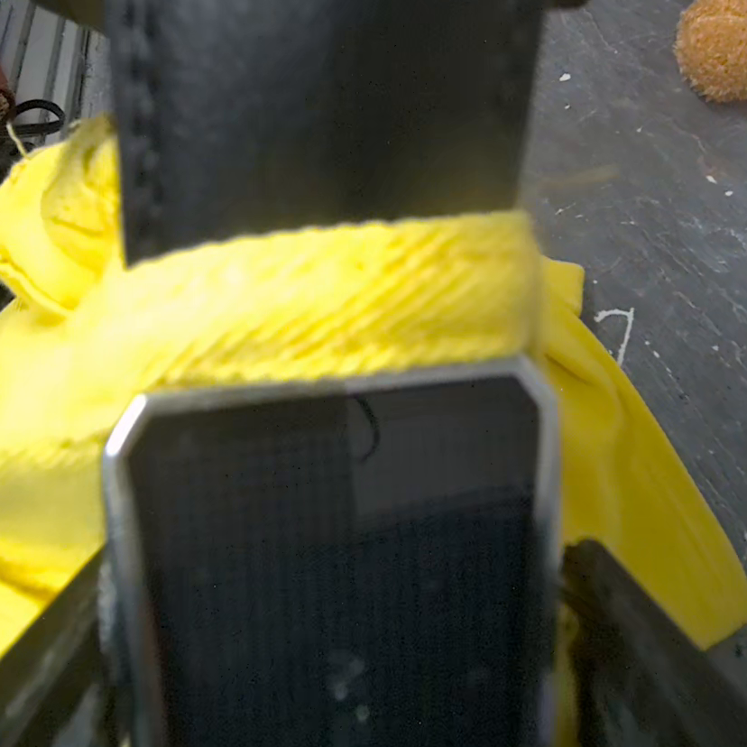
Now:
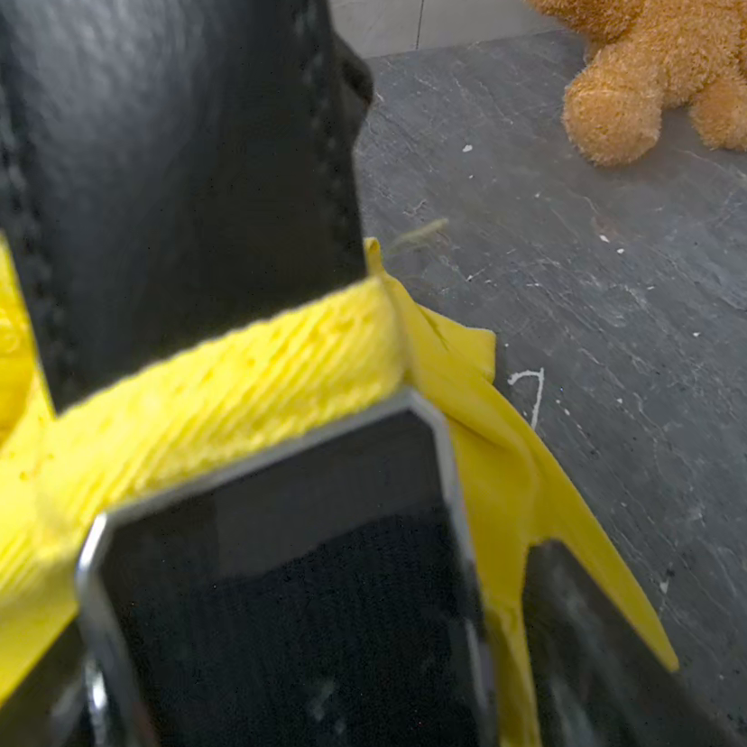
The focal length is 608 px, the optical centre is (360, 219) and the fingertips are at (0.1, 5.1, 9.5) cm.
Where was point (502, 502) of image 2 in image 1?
[584, 433]
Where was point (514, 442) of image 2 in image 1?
[599, 377]
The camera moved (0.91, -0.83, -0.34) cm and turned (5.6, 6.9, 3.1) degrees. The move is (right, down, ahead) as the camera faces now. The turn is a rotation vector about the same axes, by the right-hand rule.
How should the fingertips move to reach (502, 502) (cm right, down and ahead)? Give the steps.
Same point in image 1: (584, 433)
Lens distortion: small
Without the rotation = (584, 433) rotated by (-5.6, -6.9, -3.1) degrees = (524, 482)
Disparity in x = 524 - 502 = 22 px
Pixels from centre = 524 - 360 = 164 px
Depth = (focal length · move right - pixels from centre · move ahead) / disparity = (608 · 0.91 - 164 · (-0.34)) / 22 = (553.28 - (-55.76)) / 22 = 609.04 / 22 = 27.7 cm
Right of the camera ≈ 6.5 cm
Down from the camera ≈ 12.1 cm
Offset = (right, down, depth) - fingertips = (6.5, 12.1, 27.7) - (0.1, 5.1, 9.5) = (6.4, 7.0, 18.2) cm
Between the fingers? no
